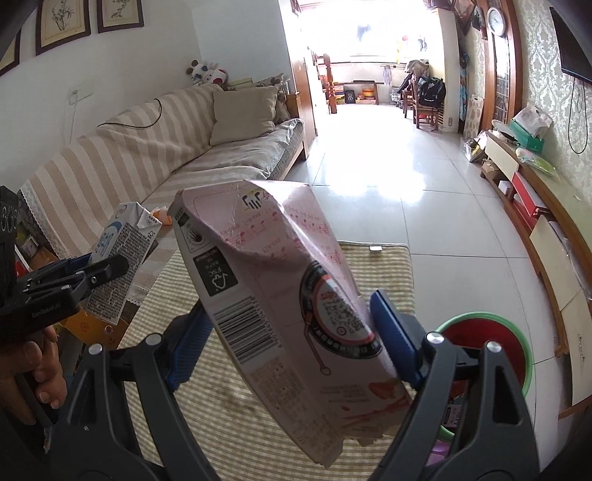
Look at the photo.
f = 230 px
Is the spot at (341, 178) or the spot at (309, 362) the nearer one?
spot at (309, 362)
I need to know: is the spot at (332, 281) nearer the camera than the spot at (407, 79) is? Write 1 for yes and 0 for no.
1
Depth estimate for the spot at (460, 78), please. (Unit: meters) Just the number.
1.72
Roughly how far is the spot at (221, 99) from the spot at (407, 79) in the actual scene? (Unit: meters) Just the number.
2.71
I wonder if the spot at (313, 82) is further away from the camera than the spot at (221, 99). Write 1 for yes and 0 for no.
1
